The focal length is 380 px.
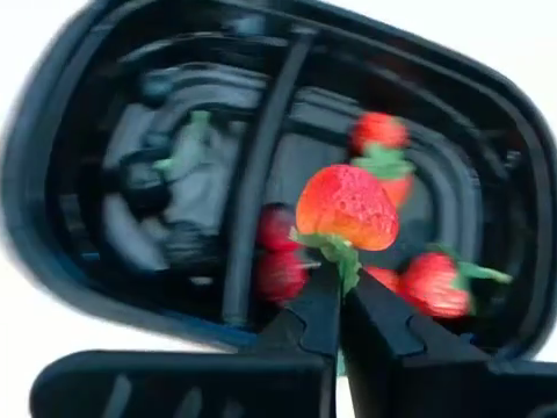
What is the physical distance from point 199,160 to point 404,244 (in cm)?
11.7

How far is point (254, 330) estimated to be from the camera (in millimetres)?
138

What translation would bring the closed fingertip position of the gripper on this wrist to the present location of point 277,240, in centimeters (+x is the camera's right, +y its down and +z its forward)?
(-1.6, -0.6, 6.1)

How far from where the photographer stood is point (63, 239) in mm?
140

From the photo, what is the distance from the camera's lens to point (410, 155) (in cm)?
21.3

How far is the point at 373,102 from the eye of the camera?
8.13 inches

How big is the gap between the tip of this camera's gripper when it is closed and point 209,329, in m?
0.049

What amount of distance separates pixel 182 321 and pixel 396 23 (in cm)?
22.3

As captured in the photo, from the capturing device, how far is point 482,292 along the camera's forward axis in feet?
0.588

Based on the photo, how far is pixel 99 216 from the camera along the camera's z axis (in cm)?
16.8

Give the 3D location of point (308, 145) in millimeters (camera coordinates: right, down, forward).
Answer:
(16, -35, 206)

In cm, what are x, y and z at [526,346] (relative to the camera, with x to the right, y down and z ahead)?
(10.6, 5.9, 15.3)

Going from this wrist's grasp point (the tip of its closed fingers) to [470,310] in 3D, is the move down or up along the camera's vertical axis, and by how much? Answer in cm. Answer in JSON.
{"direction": "down", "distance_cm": 2.8}

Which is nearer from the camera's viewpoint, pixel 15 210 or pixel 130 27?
pixel 15 210

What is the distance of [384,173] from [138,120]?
0.410ft

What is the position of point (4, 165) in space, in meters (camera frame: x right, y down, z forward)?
(-0.098, -0.016, 0.139)

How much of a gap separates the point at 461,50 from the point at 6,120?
10.55 inches

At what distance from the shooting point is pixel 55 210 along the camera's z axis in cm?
14.3

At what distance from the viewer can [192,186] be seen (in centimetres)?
18.4

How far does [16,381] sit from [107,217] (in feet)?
0.248

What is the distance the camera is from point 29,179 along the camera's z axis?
0.136 metres

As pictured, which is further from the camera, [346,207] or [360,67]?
[360,67]

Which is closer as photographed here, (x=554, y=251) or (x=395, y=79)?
(x=554, y=251)

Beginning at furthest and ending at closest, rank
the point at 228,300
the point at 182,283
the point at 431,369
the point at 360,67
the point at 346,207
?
the point at 360,67, the point at 182,283, the point at 228,300, the point at 346,207, the point at 431,369

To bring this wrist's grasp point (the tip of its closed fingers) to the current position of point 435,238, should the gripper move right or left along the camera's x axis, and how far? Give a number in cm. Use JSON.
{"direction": "right", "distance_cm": 7.1}

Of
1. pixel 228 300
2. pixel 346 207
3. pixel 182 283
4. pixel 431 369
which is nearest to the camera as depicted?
pixel 431 369

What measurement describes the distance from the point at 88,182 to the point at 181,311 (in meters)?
0.074
